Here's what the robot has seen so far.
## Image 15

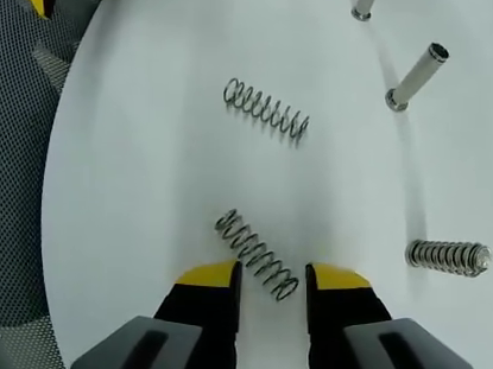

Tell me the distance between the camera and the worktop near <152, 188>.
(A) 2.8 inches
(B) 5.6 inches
B
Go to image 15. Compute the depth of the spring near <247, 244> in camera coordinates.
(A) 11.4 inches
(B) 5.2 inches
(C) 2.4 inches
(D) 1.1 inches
B
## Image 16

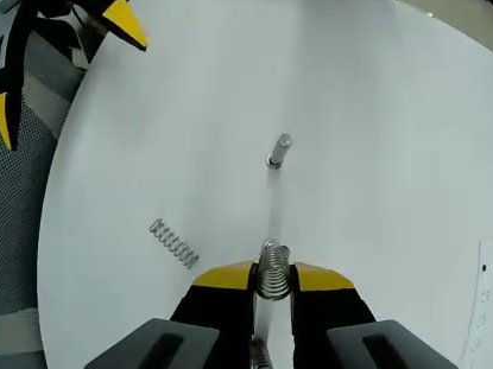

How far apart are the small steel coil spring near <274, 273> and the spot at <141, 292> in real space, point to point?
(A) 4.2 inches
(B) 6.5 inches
B
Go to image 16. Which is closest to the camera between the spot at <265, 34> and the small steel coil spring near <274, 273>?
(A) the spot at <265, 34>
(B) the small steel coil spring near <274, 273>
B
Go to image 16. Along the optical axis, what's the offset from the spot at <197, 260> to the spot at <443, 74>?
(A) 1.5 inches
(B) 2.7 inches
B
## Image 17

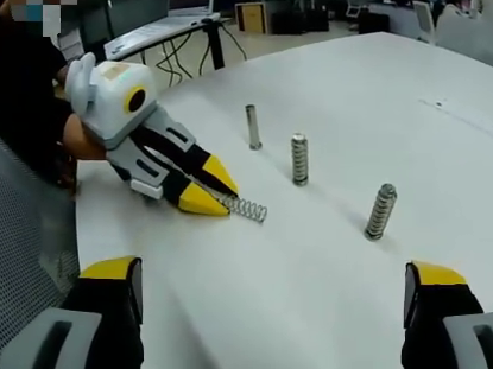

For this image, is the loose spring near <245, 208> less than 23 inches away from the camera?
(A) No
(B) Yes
B
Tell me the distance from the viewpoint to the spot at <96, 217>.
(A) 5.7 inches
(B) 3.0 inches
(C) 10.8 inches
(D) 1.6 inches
C
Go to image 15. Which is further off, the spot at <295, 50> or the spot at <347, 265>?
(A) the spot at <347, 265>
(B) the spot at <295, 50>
B
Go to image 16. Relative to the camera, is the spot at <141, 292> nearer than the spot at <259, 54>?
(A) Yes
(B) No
A
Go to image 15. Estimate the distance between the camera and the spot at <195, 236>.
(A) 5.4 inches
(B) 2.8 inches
A
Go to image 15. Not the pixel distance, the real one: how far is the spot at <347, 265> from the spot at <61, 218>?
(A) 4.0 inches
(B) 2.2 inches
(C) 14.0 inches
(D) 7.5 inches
D
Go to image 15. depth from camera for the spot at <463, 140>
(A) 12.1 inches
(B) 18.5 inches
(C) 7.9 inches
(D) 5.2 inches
D
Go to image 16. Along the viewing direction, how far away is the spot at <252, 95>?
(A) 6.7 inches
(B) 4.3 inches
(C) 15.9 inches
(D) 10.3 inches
D
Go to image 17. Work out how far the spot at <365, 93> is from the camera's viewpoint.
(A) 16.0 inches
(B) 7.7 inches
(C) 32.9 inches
A
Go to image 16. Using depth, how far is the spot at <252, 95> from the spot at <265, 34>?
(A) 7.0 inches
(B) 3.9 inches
B
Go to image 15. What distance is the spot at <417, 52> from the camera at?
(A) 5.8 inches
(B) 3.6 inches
A
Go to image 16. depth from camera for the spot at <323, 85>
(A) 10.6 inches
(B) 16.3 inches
A
